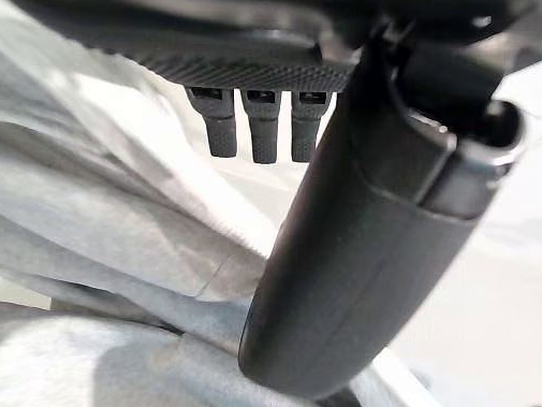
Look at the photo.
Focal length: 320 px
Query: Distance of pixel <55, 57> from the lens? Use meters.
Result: 0.105
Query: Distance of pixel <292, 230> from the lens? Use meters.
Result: 0.080
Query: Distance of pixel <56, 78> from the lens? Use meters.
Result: 0.104
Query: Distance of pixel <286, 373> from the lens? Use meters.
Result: 0.100
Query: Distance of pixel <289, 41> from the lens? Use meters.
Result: 0.057
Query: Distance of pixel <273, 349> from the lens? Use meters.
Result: 0.097
